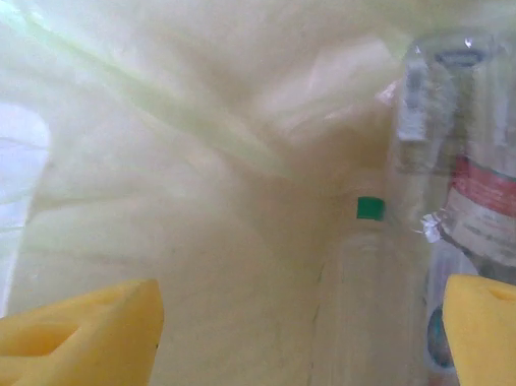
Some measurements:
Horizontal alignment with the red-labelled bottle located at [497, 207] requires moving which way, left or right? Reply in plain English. With respect to the fingers, the red-labelled bottle located at [497, 207] is located on the right.
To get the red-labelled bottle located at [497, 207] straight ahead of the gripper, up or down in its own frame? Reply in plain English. For pointing at the red-labelled bottle located at [497, 207], the required vertical shift in the gripper's frame is down.
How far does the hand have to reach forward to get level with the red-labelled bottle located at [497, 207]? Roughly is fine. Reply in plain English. For the fingertips to be even with the red-labelled bottle located at [497, 207], the arm must advance 9 cm.
